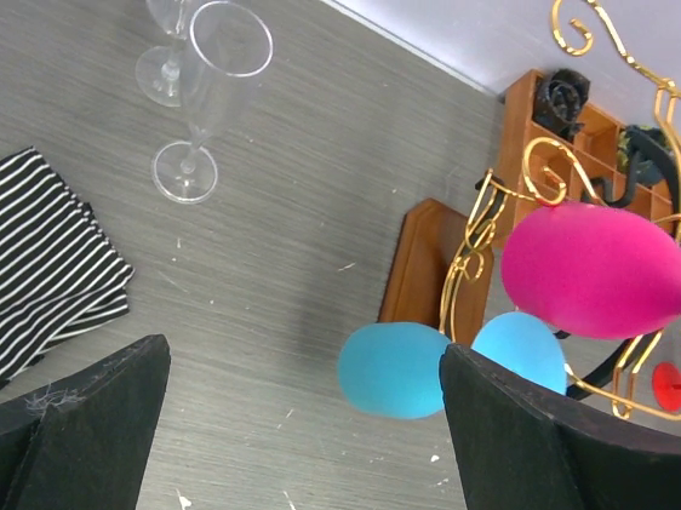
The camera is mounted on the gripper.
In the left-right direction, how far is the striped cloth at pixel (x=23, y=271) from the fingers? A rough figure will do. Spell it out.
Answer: left two hundred forty-five millimetres
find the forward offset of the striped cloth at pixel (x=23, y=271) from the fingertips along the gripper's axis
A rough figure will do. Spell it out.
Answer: one hundred eighty-eight millimetres
